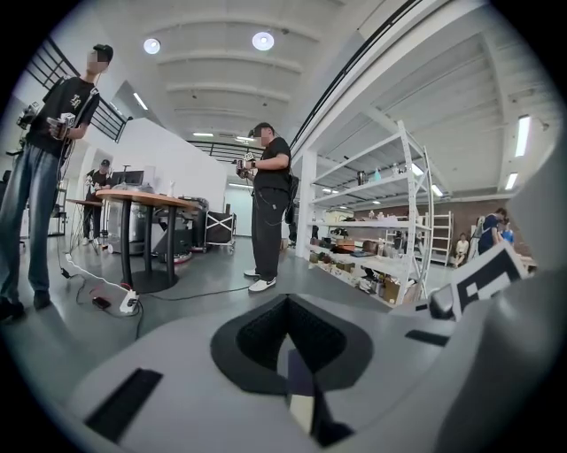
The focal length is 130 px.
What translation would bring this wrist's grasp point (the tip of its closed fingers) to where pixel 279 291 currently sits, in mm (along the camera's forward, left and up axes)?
(1100, 61, -563)

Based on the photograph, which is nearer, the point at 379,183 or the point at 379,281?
the point at 379,183

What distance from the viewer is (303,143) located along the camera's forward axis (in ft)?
9.51

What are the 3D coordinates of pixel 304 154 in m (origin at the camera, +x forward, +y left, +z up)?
(2.833, -0.443, 1.689)

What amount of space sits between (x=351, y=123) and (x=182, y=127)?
823.9cm

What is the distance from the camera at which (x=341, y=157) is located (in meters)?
3.20

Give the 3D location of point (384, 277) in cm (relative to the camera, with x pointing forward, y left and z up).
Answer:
(135.6, -120.5, -60.9)

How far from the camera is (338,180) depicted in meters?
2.33

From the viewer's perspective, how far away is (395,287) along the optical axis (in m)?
1.07

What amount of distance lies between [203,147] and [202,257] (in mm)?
4882

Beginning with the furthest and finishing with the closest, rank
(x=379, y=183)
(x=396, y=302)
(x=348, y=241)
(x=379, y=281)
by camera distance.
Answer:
(x=348, y=241)
(x=379, y=281)
(x=379, y=183)
(x=396, y=302)

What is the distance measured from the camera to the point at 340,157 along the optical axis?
324.7 centimetres

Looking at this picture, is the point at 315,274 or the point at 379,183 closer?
the point at 379,183

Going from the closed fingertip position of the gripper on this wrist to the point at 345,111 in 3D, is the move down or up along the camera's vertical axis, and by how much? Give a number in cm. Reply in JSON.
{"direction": "up", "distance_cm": 177.9}

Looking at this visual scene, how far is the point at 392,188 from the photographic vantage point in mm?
1214

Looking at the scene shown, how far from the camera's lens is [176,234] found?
1.48 metres

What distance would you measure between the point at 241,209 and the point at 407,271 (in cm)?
564.2

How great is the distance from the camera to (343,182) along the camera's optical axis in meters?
2.39

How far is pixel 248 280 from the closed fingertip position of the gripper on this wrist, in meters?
1.45

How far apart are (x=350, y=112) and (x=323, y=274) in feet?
7.99

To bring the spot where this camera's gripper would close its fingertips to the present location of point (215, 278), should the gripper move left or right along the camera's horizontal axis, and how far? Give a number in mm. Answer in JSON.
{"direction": "left", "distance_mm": 763}

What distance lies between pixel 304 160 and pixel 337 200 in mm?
1355

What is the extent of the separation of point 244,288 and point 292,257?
1635mm

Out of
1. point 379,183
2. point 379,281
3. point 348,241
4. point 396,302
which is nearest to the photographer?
point 396,302

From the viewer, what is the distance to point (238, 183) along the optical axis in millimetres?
5147

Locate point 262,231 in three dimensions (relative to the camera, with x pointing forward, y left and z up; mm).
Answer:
(1242, 210, -36)

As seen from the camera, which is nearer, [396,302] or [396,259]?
[396,302]
